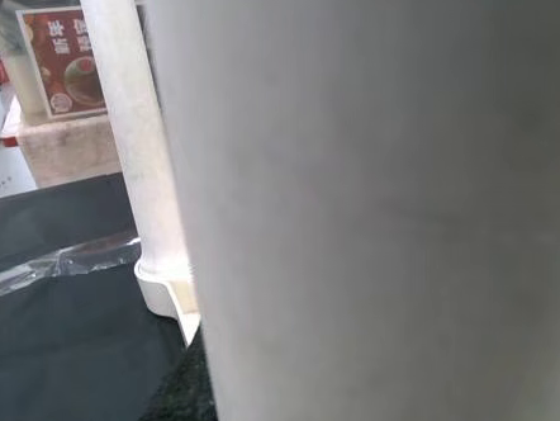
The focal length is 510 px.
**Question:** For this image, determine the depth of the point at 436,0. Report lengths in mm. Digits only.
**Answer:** 46

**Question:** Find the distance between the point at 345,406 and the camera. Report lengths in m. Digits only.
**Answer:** 0.057

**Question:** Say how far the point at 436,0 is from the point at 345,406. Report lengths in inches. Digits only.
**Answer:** 1.7

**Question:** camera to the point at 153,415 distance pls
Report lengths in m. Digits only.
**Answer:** 0.075

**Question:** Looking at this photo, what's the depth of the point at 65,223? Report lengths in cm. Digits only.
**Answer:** 59.0

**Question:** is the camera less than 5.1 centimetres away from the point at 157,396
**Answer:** no

